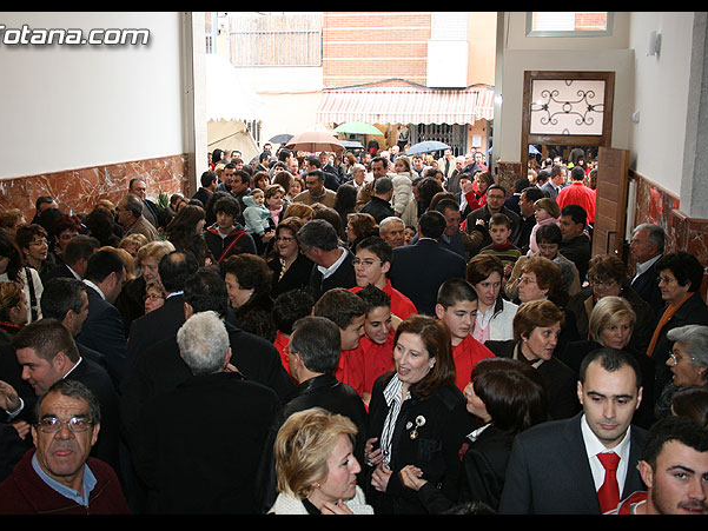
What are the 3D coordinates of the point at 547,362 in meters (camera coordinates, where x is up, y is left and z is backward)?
(-0.53, -1.06, -4.46)

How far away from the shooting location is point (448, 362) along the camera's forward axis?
153 inches

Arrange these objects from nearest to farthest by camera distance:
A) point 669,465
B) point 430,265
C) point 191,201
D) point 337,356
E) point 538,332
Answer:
1. point 669,465
2. point 337,356
3. point 538,332
4. point 430,265
5. point 191,201

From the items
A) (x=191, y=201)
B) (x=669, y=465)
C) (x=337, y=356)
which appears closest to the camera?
(x=669, y=465)

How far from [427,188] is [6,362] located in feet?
22.4

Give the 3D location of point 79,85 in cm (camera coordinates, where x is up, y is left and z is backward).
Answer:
(261, 398, -1173)

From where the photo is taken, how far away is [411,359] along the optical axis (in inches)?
151

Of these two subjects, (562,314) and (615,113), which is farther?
(615,113)

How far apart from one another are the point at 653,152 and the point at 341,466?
7.97 metres

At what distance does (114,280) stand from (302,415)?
291 cm

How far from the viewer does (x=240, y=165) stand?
12347mm

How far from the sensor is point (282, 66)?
35.9 meters

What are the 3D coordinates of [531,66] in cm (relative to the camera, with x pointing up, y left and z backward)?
(305, -273, -1240)

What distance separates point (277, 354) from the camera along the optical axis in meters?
4.28

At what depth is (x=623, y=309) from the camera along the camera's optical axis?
16.7 feet

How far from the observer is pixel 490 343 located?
5.07m

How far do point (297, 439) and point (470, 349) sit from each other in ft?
6.38

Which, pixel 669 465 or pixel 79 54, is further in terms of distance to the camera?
pixel 79 54

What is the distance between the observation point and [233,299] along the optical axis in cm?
549

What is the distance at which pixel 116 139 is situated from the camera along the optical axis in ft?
42.6

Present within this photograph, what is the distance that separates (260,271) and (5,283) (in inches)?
61.9

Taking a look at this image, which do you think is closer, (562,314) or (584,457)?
(584,457)

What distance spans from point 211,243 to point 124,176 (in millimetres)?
5905
